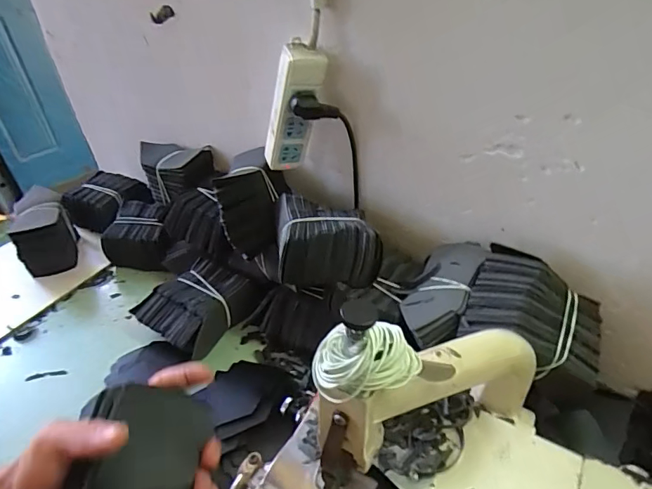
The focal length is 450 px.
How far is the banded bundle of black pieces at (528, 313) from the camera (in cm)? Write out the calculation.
Opposite edges: (471, 283), (600, 355)
Actual span ≈ 15.8 cm
Apparent span = √((600 - 471)² + (355 - 283)²) = 148 px
Distance = focal length × actual span / apparent span = 450 × 15.8 / 148 = 48.0 cm
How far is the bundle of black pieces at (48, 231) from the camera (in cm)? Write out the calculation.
Opposite edges: (30, 187), (68, 270)
Actual span ≈ 16.7 cm
Apparent span = √((68 - 30)² + (270 - 187)²) = 91 px
Distance = focal length × actual span / apparent span = 450 × 16.7 / 91 = 82.6 cm
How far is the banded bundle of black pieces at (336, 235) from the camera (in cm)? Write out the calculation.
Opposite edges: (277, 243), (382, 244)
Actual span ≈ 14.2 cm
Apparent span = √((382 - 277)² + (244 - 243)²) = 105 px
Distance = focal length × actual span / apparent span = 450 × 14.2 / 105 = 60.9 cm
